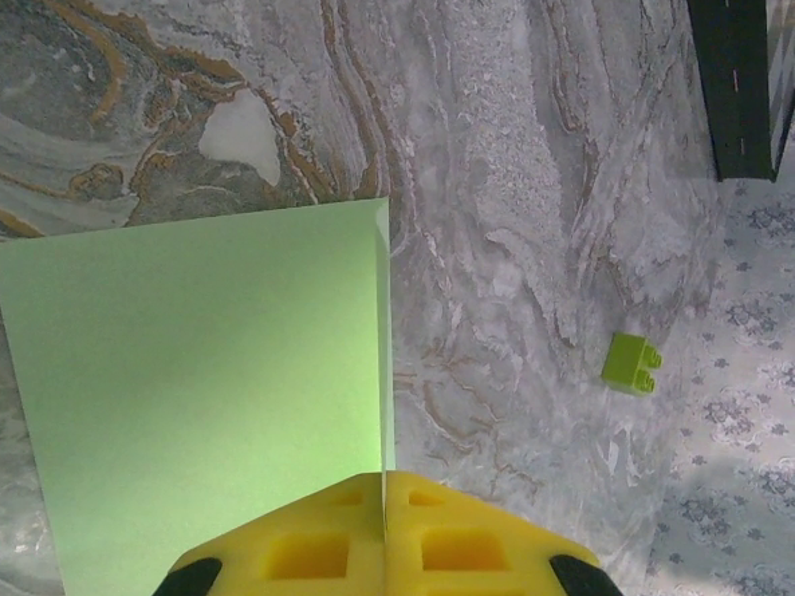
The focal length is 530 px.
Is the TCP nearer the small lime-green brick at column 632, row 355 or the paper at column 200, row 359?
My pick is the paper.
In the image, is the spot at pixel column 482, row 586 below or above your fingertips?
The spot at pixel column 482, row 586 appears below the fingertips in the image.
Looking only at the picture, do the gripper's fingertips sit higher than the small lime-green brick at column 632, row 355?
No.
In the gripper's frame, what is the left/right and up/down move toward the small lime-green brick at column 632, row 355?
Go 15.6 cm to the right and 9.6 cm down.
